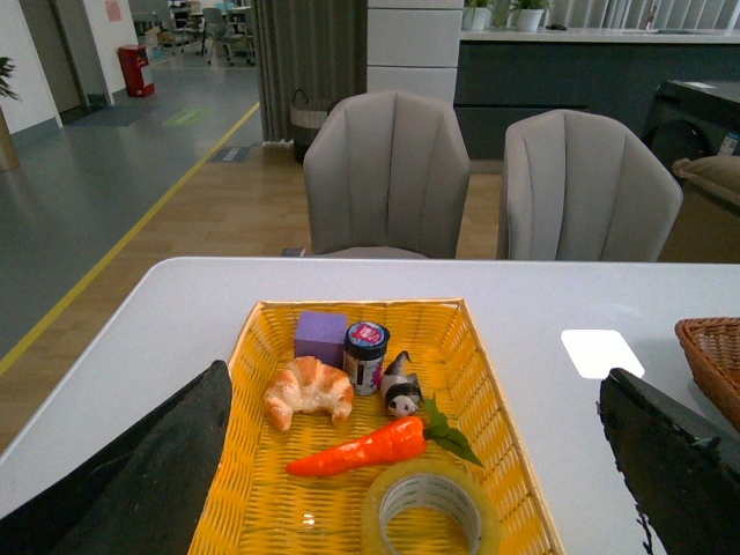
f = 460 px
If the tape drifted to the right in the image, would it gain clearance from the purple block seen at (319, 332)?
yes
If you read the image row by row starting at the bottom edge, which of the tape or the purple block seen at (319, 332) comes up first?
the tape
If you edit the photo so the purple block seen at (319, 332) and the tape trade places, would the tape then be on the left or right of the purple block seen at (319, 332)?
left
